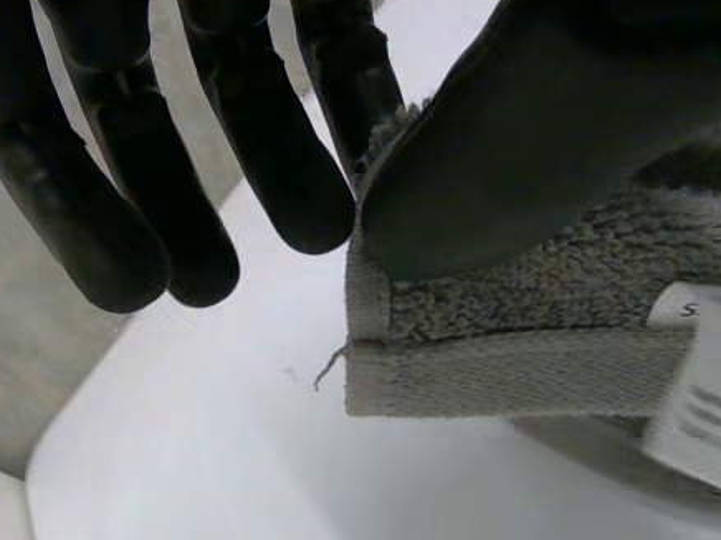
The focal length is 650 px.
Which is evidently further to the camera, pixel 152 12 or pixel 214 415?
pixel 152 12

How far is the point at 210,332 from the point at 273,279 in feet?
0.225

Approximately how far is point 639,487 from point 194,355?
0.346m

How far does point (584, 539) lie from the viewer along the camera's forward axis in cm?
25.1

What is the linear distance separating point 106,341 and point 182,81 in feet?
0.831

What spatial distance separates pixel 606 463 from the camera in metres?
0.264

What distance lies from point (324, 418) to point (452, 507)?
0.104 metres

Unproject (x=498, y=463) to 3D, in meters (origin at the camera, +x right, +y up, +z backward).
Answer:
(0.061, -0.087, -0.290)

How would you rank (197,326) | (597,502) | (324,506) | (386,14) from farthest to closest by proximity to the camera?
1. (386,14)
2. (197,326)
3. (324,506)
4. (597,502)

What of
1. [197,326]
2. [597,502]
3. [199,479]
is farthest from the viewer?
[197,326]

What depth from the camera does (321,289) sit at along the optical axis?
44.5 centimetres

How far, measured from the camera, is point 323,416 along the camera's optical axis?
37.3cm

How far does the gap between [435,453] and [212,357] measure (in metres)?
0.227

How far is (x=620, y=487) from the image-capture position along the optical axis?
25.5 cm

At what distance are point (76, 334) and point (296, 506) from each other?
13.54 inches

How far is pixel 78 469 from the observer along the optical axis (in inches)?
20.40

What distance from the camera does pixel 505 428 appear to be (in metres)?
0.299

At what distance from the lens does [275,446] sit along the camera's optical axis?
38.3 cm

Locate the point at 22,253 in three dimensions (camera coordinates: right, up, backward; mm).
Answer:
(-294, 15, -541)

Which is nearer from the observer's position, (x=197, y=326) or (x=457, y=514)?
(x=457, y=514)

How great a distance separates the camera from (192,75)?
1.882 feet

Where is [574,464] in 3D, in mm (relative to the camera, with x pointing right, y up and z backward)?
(88, -81, -270)

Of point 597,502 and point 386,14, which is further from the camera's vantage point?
point 386,14
